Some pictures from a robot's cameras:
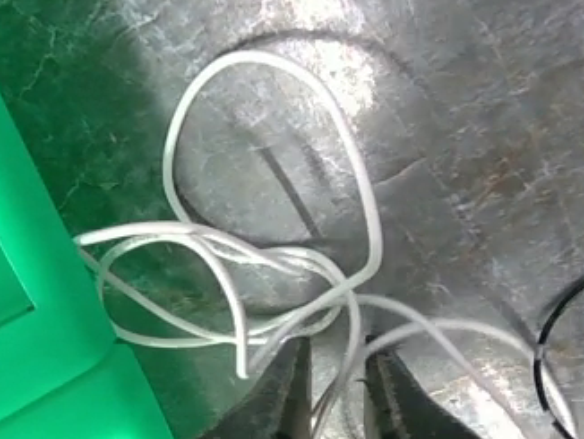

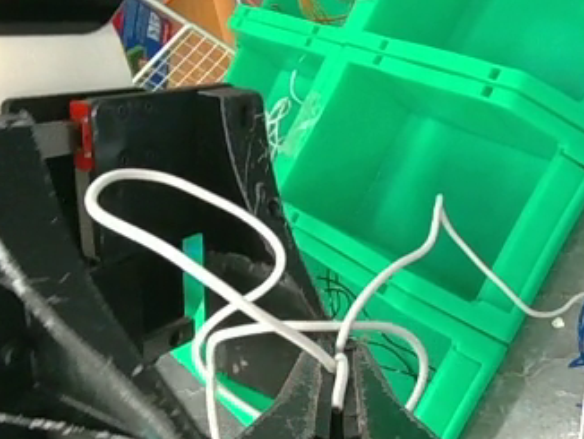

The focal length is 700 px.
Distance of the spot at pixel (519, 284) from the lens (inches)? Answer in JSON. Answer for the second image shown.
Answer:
{"result_in": 14.7}
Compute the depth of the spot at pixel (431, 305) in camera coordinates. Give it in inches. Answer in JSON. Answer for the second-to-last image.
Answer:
{"result_in": 5.5}
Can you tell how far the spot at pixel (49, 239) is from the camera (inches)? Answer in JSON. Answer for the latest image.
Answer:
{"result_in": 6.8}
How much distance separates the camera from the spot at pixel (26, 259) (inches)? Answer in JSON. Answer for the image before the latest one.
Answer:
{"result_in": 4.6}
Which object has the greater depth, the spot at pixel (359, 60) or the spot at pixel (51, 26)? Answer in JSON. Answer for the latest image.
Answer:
{"result": "spot at pixel (359, 60)"}
